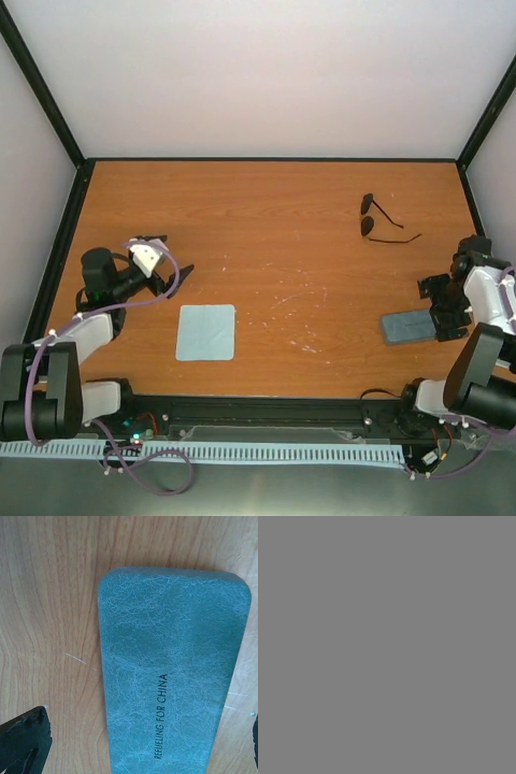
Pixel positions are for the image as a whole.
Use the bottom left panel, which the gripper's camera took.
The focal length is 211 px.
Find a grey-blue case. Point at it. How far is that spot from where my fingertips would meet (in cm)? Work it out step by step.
Where the fingertips would meet: at (152, 715), depth ≈ 9.6 cm
Grey-blue case: at (173, 639), depth ≈ 9.4 cm
Ahead = object depth - fingertip depth = 9.4 - 9.6 = -0.2 cm
Right of the fingertips ≈ 0.9 cm
Down from the fingertips ≈ -3.4 cm
Straight-line distance = √(ahead² + right² + down²) = √((-0.2)² + 0.9² + (-3.4)²) = 3.5 cm
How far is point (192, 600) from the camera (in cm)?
8.5
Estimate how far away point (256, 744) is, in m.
0.093
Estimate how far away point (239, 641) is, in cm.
9.0
